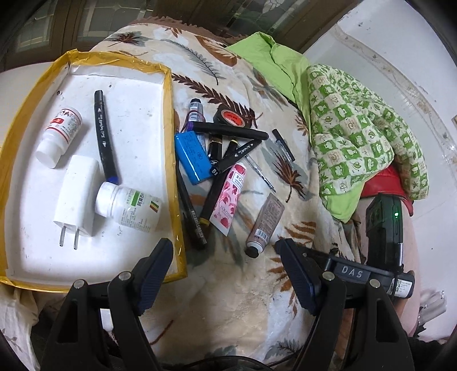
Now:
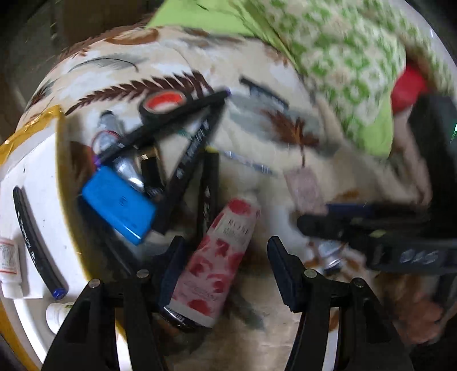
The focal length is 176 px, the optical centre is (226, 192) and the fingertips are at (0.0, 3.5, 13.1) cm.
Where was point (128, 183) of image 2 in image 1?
[203, 148]
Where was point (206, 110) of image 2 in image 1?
[253, 138]
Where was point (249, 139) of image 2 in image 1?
[266, 166]
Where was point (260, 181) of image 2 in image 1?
[265, 190]
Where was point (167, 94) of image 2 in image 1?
[233, 114]
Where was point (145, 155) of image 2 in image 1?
[215, 140]
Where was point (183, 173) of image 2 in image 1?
[230, 161]
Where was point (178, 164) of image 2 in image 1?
[228, 155]
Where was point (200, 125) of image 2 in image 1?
[246, 144]
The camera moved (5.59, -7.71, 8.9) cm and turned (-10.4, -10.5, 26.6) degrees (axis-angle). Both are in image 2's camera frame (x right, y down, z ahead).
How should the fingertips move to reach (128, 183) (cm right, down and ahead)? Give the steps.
In image 1: (203, 148)
Lens distortion: too large to triangulate
Estimated depth ≈ 12.5 cm
Right of the camera ≈ -7.9 cm
Down from the camera ≈ -0.8 cm
Offset = (right, down, depth) - fingertips = (-7.9, -0.8, 12.5) - (0.0, 3.5, 13.1) = (-7.9, -4.3, -0.6) cm
Would the fingertips close on that exact spot? no
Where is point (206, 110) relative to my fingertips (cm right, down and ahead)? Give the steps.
In image 1: (253, 138)
Lens distortion: small
With the camera's turn undone = (253, 138) rotated by (10.4, 10.5, -26.6) degrees = (251, 84)
Disparity in x = 251 - 206 = 45 px
Pixels from centre = 251 - 226 = 25 px
Depth = (focal length × move right - pixels from centre × move ahead) / disparity = (176 × 5.59 - 25 × 8.9) / 45 = (983.84 - 222.5) / 45 = 761.34 / 45 = 16.9 cm
Right of the camera ≈ -2.1 cm
Down from the camera ≈ -8.6 cm
Offset = (right, down, depth) - fingertips = (-2.1, -8.6, 16.9) - (0.0, 3.5, 13.1) = (-2.1, -12.1, 3.8) cm
Would the fingertips close on that exact spot? no
